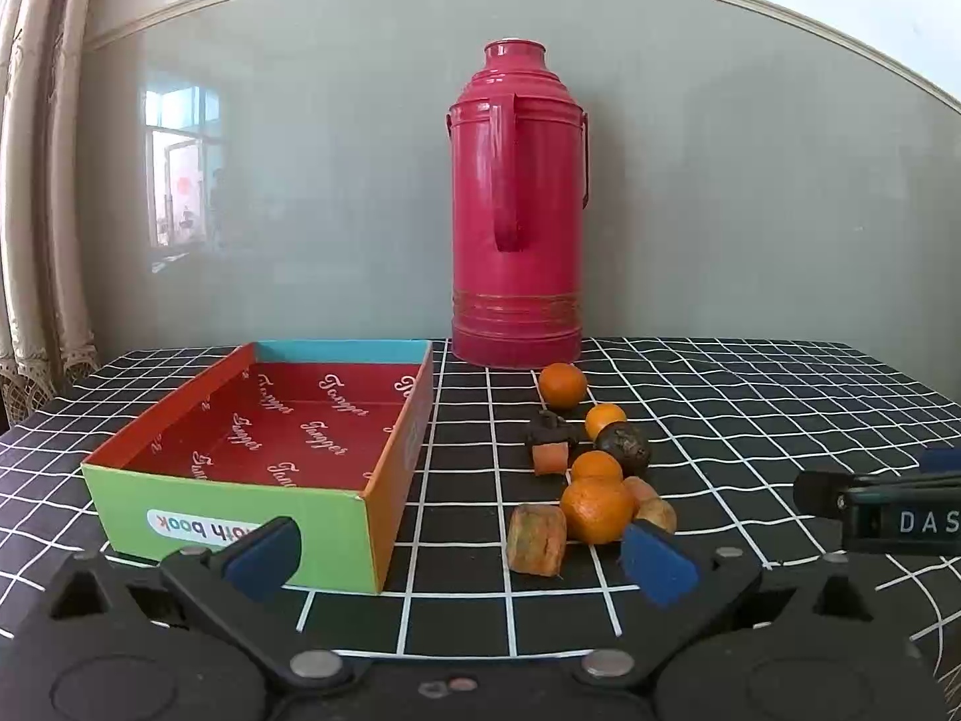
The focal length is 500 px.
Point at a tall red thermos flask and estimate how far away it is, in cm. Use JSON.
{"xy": [515, 126], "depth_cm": 40.2}
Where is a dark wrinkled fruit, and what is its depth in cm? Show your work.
Position in the image: (617, 438)
Edges: (604, 427), (646, 466)
Size in the image = √((646 - 604)² + (466 - 427)²) = 57 px
True size ≈ 3.8 cm
Distance = focal length · true size / size in the image = 500 · 3.8 / 57 = 33.3 cm
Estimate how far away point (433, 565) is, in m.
0.240
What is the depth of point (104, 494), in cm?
20.5
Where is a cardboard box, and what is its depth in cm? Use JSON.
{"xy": [311, 432], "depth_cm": 37.6}
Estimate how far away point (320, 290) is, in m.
0.636
